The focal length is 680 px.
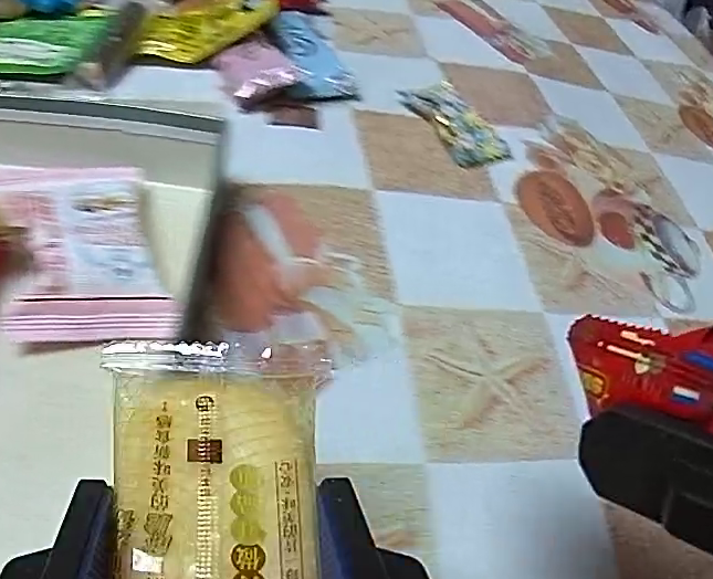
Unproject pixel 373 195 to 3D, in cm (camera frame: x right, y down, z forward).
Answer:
(0.8, -4.1, 29.2)

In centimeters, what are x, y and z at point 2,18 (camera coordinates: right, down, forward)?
(-20.2, -16.7, 34.2)

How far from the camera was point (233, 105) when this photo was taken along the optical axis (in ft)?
1.05

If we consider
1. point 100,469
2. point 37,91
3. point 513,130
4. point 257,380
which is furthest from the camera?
point 513,130

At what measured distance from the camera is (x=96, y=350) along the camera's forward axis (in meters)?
0.21

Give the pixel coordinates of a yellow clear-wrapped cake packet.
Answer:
(218, 571)

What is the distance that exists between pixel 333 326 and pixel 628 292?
140 millimetres

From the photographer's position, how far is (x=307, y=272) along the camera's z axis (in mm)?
253

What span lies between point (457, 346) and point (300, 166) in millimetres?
109

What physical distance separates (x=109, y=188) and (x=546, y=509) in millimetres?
191

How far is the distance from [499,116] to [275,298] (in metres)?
0.19

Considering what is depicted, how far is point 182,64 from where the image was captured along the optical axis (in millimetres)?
339

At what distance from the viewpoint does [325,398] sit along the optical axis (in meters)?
0.22

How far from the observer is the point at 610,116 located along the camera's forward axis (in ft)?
1.30

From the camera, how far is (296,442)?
0.12 metres

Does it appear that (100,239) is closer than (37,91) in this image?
Yes

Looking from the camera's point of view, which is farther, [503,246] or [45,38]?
[45,38]

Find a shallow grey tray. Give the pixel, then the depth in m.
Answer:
(8, 118), 0.246 m

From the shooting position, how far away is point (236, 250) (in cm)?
25.3
